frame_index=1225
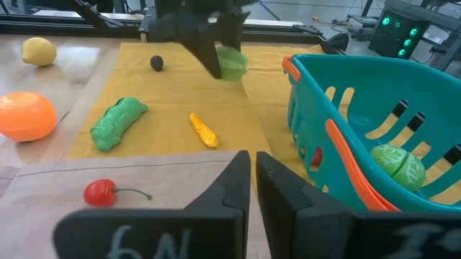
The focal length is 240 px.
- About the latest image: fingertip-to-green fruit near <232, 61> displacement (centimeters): 0.7 left / 2.7 up / 24.9 forward
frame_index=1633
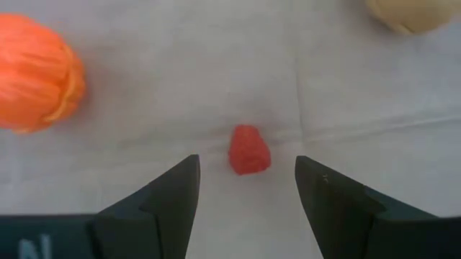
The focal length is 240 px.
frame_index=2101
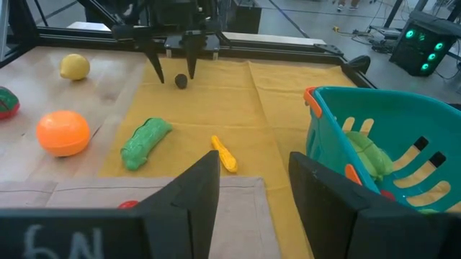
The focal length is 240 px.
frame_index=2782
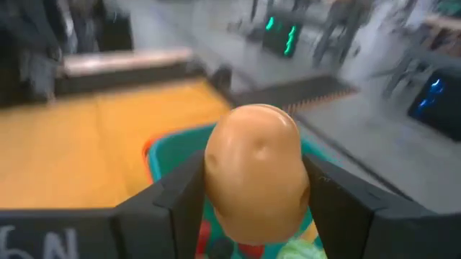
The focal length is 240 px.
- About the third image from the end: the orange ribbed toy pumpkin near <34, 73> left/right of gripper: left
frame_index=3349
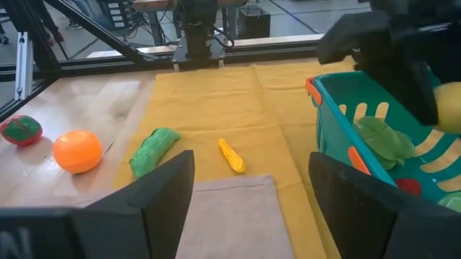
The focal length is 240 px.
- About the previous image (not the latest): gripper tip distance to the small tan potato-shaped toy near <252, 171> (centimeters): 2.1
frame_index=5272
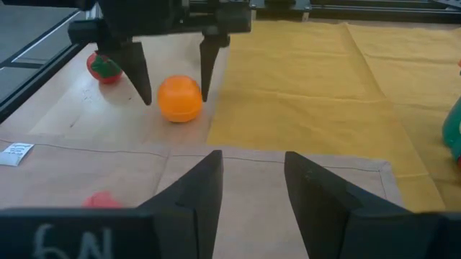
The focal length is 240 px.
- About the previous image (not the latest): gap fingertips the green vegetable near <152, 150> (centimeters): 21.2
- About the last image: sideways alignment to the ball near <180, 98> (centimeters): 6.6 left
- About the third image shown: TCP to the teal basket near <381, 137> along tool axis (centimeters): 20.1
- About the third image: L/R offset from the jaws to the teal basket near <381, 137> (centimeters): 19.8 right
